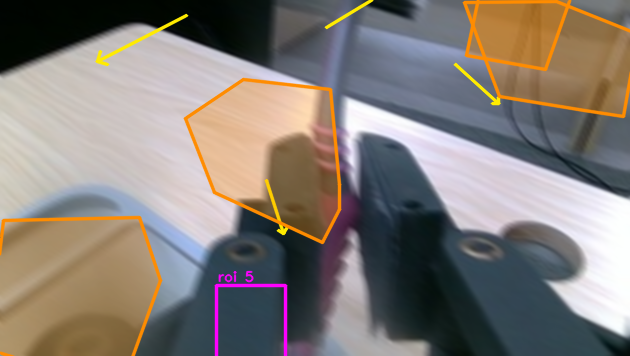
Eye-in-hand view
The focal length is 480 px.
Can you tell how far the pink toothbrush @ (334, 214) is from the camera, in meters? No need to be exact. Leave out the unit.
0.10

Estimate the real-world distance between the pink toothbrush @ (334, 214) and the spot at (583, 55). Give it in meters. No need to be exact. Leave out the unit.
1.41

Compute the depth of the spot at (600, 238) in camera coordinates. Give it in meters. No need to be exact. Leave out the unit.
0.32

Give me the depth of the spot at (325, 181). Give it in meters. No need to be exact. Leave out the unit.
0.10

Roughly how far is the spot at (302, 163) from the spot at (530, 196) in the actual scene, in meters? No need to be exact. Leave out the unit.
0.30

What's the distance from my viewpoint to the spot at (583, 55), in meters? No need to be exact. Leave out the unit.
1.27

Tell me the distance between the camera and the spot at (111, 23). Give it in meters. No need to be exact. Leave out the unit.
1.06

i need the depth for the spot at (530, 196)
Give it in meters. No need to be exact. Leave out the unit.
0.35

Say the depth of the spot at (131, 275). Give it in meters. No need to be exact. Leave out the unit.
0.20

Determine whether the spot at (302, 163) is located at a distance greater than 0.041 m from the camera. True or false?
true

